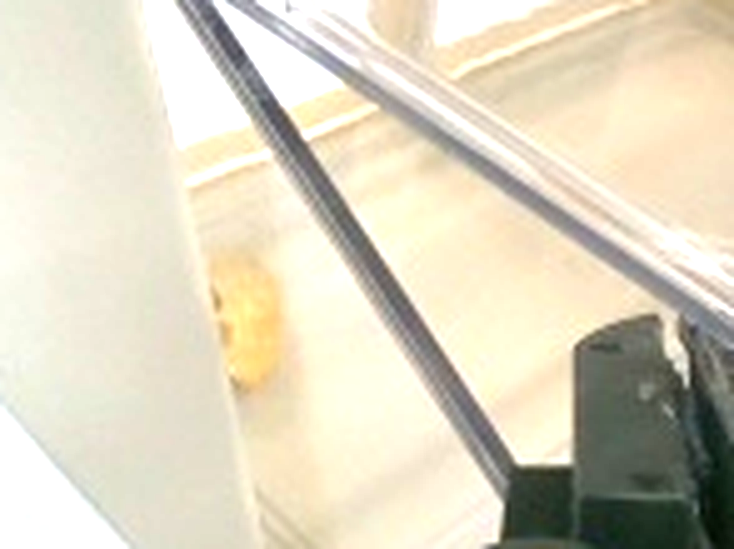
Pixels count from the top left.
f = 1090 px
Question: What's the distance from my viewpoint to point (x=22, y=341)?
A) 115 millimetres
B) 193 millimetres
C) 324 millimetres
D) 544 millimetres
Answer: B

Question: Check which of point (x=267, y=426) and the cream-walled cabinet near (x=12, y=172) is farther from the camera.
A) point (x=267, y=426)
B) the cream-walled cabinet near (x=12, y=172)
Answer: A

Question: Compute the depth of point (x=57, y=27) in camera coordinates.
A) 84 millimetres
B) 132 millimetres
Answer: B

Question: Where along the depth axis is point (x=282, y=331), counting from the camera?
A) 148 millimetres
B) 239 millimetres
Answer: B

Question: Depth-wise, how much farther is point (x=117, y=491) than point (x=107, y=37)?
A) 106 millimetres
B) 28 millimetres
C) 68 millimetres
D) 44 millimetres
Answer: C

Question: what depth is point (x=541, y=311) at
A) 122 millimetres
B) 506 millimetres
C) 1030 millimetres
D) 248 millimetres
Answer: D

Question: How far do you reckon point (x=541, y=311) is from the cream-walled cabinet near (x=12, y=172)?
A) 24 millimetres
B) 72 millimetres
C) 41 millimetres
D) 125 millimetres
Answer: D

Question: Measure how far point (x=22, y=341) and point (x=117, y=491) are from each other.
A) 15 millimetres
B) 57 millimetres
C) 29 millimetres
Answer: C

